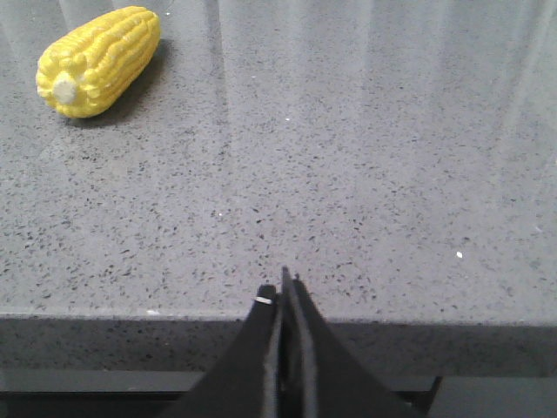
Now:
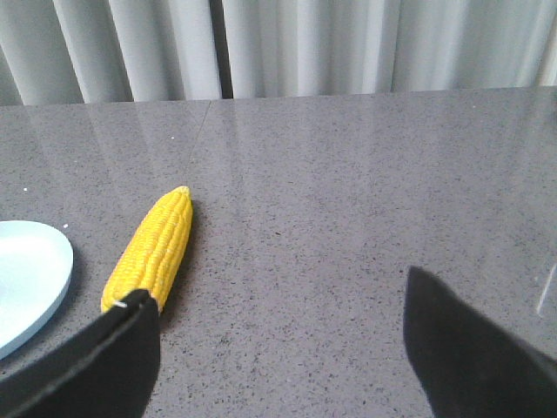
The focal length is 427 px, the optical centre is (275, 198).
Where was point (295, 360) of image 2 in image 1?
[273, 147]
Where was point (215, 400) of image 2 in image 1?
[172, 173]
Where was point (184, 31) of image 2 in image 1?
out of view
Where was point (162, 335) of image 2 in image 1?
[113, 127]
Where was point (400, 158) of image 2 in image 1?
[401, 17]
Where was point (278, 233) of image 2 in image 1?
[259, 62]
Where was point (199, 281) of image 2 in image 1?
[164, 91]
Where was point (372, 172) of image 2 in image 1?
[369, 25]
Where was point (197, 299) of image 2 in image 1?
[160, 103]
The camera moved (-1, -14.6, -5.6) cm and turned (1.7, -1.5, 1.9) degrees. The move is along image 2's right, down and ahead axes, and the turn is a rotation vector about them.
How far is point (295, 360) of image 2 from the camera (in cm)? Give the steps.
Match in image 1: (273, 147)
Lens distortion: small
Corrected for the turn = (273, 147) rotated by (-1.7, 1.5, -1.9) degrees = (283, 160)
Shift in y = 160 - 360 = -200 px
Pixels from centre = 160 - 198 = -38 px
Depth = (focal length * move down - pixels from centre * move ahead) / shift = (427 * (-14.6) - (-38) * (-5.6)) / (-200) = (-6234.2 - 212.8) / (-200) = -6447 / (-200) = 32.2 cm
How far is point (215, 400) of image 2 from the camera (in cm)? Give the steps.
Match in image 1: (172, 173)
Lens distortion: small
Corrected for the turn = (172, 173) rotated by (-1.7, 1.5, -1.9) degrees = (183, 189)
Shift in y = 189 - 400 = -211 px
Pixels from centre = 189 - 198 = -9 px
Depth = (focal length * move down - pixels from centre * move ahead) / shift = (427 * (-14.6) - (-9) * (-5.6)) / (-211) = (-6234.2 - 50.4) / (-211) = -6284.6 / (-211) = 29.8 cm
